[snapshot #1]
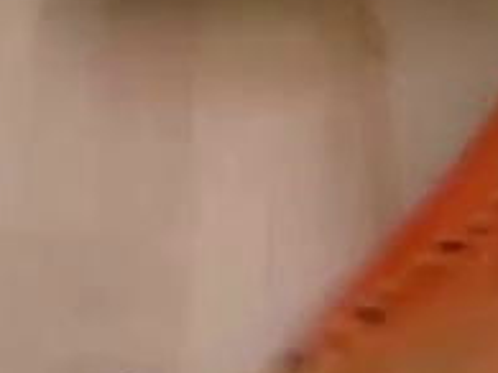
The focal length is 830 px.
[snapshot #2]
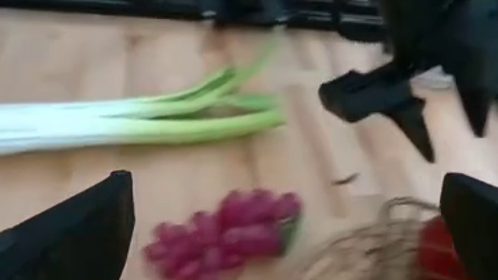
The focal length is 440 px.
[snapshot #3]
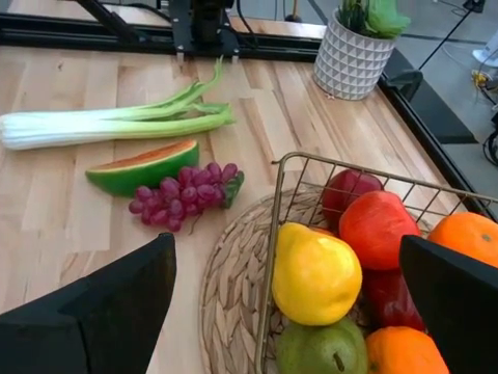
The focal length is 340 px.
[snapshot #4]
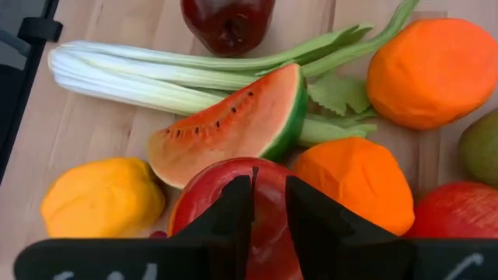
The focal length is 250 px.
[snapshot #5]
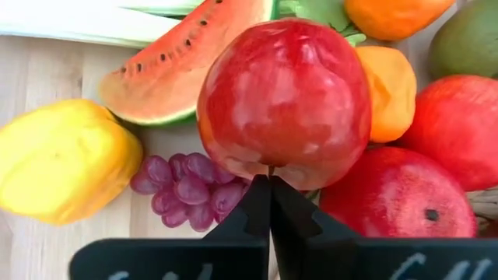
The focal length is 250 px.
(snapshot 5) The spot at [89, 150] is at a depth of 141 millimeters.
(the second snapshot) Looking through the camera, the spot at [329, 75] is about 601 millimeters away.
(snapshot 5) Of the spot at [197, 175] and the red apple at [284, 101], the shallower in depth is the red apple at [284, 101].
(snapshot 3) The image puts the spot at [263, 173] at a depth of 494 millimeters.
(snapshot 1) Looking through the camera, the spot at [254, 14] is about 210 millimeters away.
